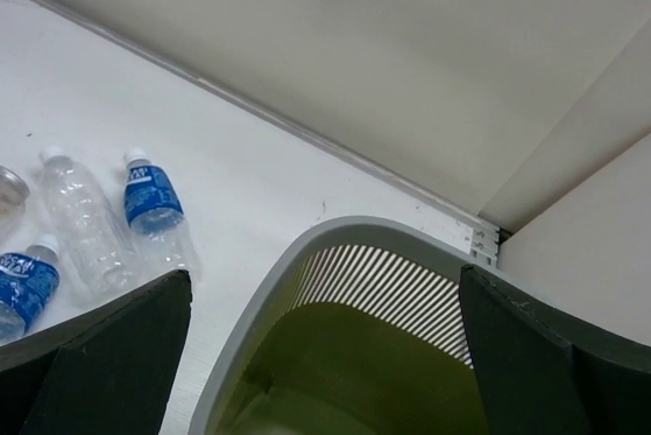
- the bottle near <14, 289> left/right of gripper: left
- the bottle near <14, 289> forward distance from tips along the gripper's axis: 6.0 in
